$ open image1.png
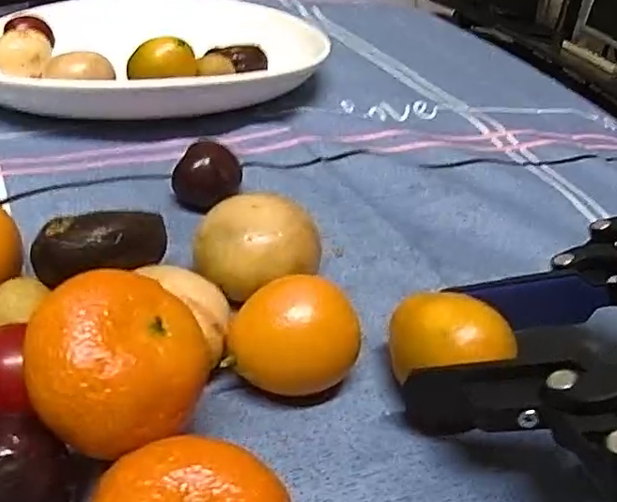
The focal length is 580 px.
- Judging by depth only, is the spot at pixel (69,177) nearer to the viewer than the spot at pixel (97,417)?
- No.
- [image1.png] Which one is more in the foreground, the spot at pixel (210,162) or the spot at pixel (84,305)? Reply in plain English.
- Looks like the spot at pixel (84,305).
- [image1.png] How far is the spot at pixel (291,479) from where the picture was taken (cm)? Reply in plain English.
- It's roughly 14.6 centimetres from the lens.
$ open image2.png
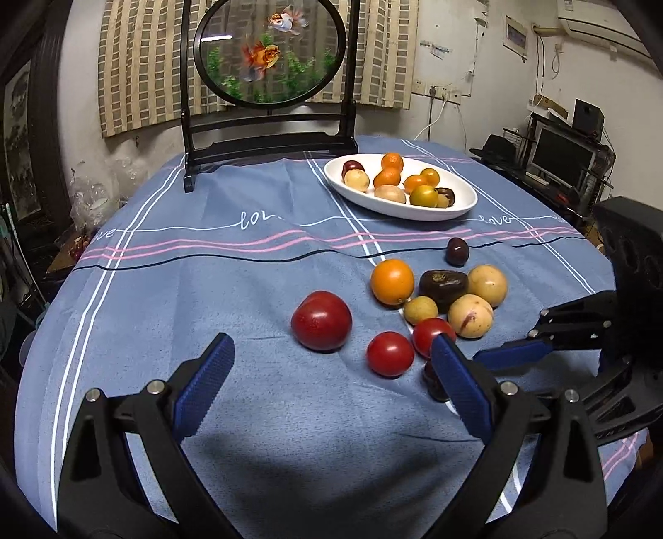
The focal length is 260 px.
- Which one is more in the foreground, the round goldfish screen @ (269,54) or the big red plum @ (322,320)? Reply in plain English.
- Looks like the big red plum.
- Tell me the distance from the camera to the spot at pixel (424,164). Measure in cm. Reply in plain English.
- The spot at pixel (424,164) sits about 46.4 centimetres away.
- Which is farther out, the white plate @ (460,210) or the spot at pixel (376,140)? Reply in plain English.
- Looks like the spot at pixel (376,140).
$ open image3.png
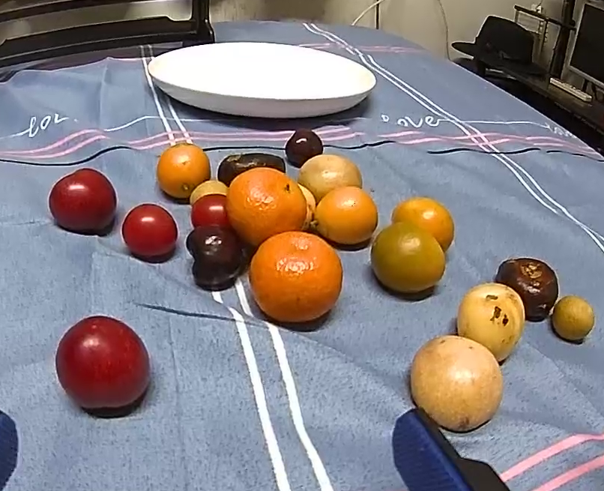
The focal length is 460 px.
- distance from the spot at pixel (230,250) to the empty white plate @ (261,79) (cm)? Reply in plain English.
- About 36.8 centimetres.
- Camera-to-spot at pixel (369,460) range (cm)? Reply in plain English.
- Approximately 15.7 centimetres.
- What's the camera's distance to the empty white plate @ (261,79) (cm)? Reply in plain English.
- The camera is 54.0 centimetres from the empty white plate @ (261,79).
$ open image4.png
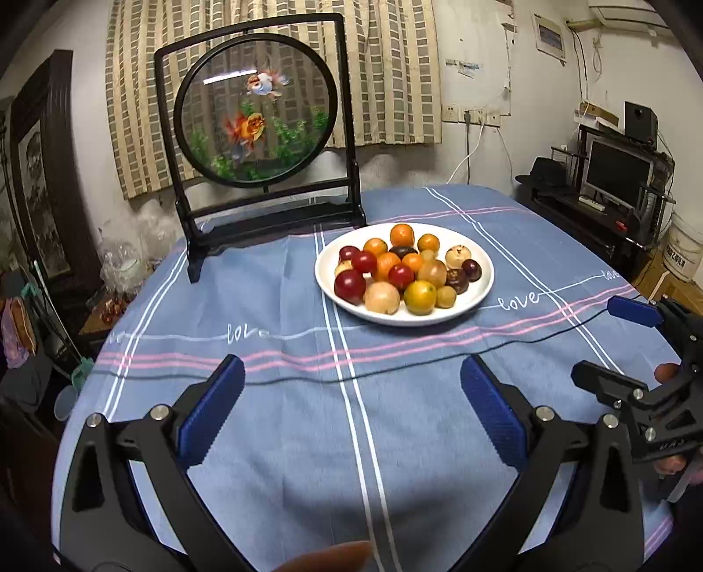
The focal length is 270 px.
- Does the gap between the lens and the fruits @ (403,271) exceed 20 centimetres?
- Yes.
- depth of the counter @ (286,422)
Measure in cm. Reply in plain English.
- 22.1 centimetres.
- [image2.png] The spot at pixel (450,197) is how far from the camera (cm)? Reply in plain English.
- Roughly 35.5 centimetres.
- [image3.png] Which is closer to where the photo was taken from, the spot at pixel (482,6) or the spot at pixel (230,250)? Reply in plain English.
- The spot at pixel (230,250) is the nearer one.
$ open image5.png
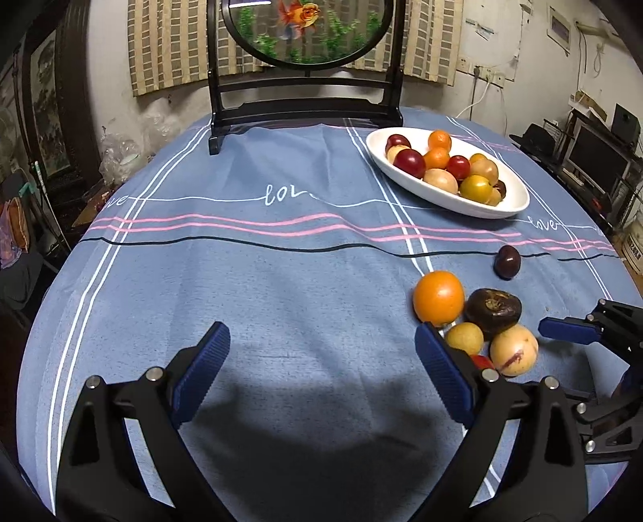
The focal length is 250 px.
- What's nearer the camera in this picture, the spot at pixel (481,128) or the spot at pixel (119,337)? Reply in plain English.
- The spot at pixel (119,337) is in front.
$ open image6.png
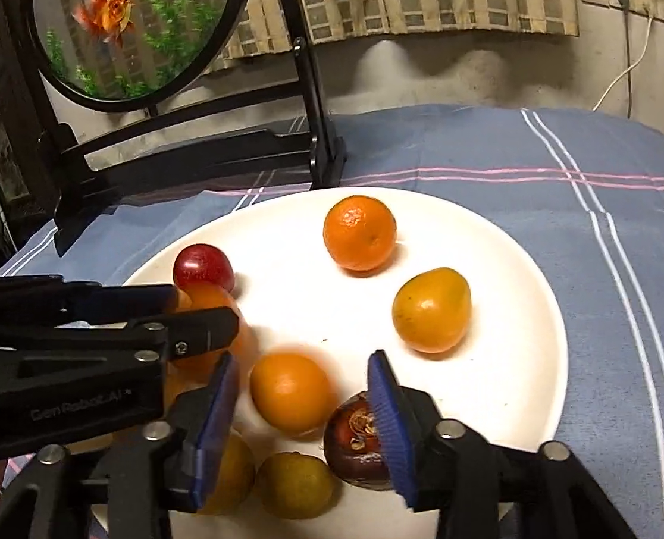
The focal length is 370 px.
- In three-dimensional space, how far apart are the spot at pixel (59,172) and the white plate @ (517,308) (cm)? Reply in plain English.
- roughly 50.0 centimetres
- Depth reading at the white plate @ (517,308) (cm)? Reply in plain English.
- 15.7 centimetres or so.
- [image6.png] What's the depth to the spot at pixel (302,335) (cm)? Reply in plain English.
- I'd estimate 19.8 centimetres.
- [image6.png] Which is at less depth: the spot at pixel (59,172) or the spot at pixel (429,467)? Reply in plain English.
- Looks like the spot at pixel (429,467).
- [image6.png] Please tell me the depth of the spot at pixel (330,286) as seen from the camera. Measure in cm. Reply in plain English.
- It's about 22.5 centimetres away.
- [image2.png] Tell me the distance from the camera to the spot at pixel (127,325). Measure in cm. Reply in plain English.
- Roughly 16.5 centimetres from the viewpoint.
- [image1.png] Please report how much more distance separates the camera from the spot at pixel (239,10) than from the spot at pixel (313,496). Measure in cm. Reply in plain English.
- The spot at pixel (239,10) sits 31.0 centimetres further back.
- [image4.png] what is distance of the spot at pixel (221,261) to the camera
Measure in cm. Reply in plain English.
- 47.8 centimetres.
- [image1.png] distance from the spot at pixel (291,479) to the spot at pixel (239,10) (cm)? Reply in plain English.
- 40.7 centimetres or so.
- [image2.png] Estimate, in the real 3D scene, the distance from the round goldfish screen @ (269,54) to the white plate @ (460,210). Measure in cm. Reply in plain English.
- 44.0 centimetres or so.
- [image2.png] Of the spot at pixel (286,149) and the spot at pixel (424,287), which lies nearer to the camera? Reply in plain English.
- The spot at pixel (424,287) is nearer.
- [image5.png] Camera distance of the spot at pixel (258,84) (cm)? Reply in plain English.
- The camera is 35.5 centimetres from the spot at pixel (258,84).
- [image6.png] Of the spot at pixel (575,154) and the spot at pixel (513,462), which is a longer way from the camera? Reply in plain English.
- The spot at pixel (575,154) is the farther one.
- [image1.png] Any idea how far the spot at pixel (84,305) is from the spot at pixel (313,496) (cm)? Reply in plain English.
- That's roughly 7.8 centimetres.
